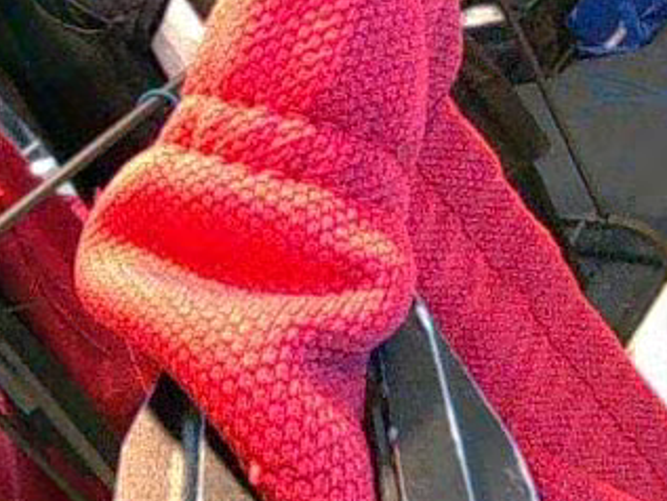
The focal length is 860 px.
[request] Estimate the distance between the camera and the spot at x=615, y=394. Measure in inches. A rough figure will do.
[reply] 5in.
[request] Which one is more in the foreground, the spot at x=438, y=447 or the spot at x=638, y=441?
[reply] The spot at x=438, y=447.
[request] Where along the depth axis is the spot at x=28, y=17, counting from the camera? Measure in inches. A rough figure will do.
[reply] 37in.
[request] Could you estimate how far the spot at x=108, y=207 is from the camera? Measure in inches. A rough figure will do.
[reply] 3in.
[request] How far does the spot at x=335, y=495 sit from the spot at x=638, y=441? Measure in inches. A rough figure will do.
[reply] 3in.
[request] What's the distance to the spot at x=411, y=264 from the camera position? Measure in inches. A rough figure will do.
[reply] 3in.
